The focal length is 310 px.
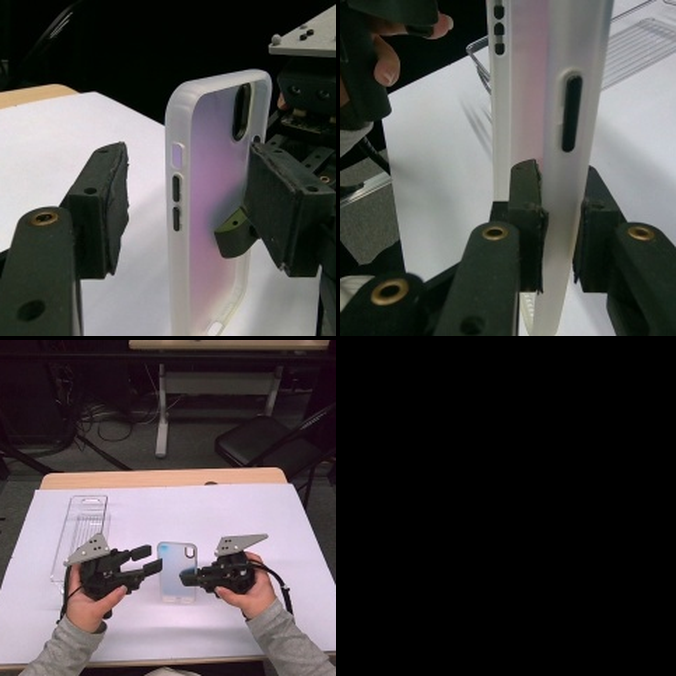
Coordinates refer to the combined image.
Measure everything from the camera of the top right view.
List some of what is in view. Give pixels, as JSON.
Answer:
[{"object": "case", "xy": [559, 105]}]

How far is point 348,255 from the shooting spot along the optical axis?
1.707 ft

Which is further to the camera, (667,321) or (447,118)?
(447,118)

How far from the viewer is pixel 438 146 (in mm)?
367

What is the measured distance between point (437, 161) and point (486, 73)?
11.2 cm

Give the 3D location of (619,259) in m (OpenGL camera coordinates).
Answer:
(0.025, -0.021, -0.067)

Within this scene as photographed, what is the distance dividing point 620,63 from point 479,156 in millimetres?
201

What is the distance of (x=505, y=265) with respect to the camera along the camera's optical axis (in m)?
0.062

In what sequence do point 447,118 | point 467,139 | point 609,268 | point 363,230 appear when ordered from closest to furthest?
1. point 609,268
2. point 467,139
3. point 447,118
4. point 363,230

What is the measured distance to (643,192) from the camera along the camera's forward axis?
9.25 inches

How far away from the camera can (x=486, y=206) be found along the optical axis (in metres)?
0.280

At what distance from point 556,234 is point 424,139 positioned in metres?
0.330

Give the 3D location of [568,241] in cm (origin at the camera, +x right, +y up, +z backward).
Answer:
(1.7, -2.1, -8.4)

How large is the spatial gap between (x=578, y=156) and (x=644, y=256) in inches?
1.06

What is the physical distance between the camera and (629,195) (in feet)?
0.779

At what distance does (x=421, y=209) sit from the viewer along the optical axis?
307 millimetres

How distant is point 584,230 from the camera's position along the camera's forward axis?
7.8 cm

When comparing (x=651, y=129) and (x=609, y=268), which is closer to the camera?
(x=609, y=268)
